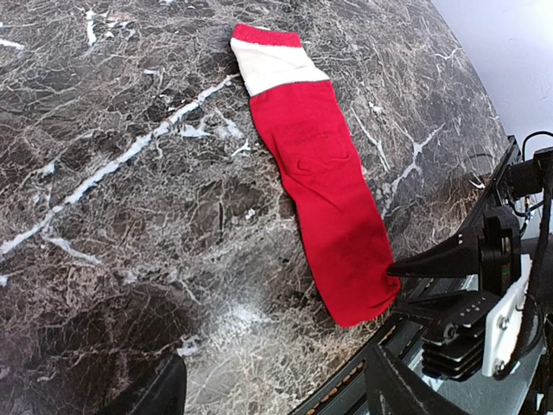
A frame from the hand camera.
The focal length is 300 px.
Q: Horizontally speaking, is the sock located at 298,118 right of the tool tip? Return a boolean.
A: true
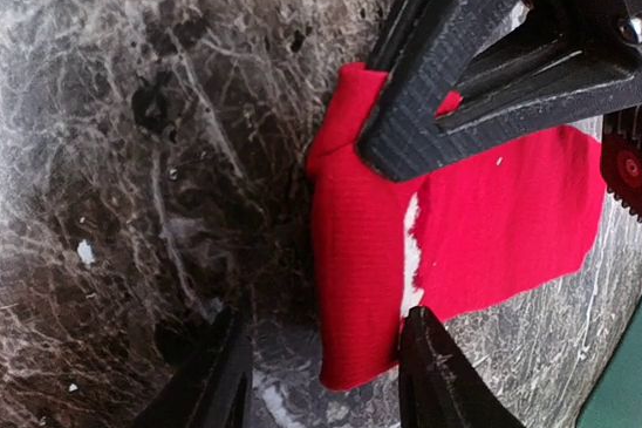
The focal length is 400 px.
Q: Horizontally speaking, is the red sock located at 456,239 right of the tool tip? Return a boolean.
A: true
